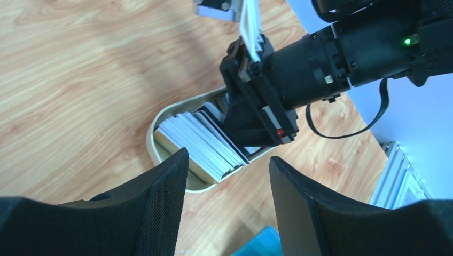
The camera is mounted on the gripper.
The lateral correction needed for the cream oval tray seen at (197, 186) is to the left.
The approach-axis offset between the TCP and the cream oval tray is 3.3 centimeters.
